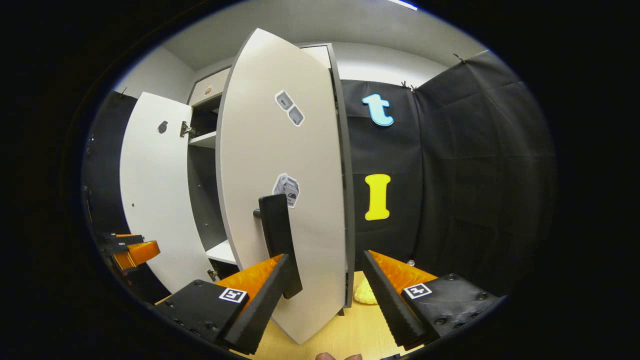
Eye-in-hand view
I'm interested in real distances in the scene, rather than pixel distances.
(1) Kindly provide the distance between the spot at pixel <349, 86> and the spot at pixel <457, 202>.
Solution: 114.7 cm
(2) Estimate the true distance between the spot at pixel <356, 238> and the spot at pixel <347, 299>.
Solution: 65.4 cm
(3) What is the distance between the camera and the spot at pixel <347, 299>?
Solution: 39.5 cm
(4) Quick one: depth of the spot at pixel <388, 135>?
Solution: 98.8 cm
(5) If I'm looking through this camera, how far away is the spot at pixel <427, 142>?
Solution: 92.7 cm
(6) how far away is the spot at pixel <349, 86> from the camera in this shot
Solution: 95.8 cm
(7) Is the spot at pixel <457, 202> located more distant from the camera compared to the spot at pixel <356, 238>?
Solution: nope
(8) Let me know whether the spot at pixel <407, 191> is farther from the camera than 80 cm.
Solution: yep
